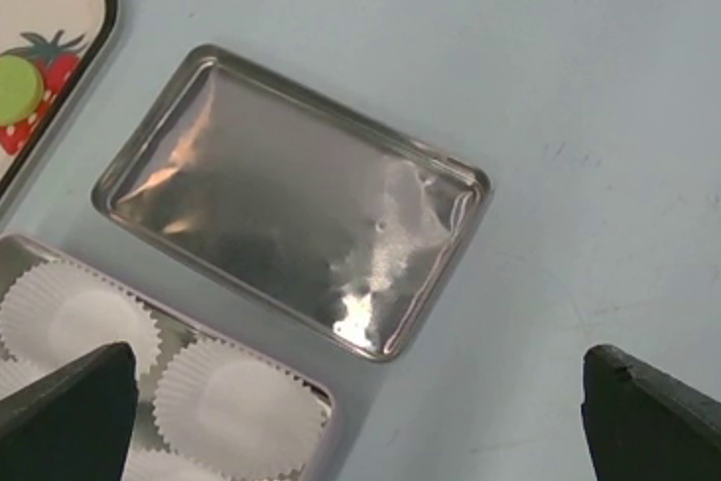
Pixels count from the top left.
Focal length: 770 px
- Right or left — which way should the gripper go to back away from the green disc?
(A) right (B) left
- (A)
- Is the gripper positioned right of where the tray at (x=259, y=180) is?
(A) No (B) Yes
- (B)
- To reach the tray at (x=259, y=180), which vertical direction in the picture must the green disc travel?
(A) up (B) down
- (B)
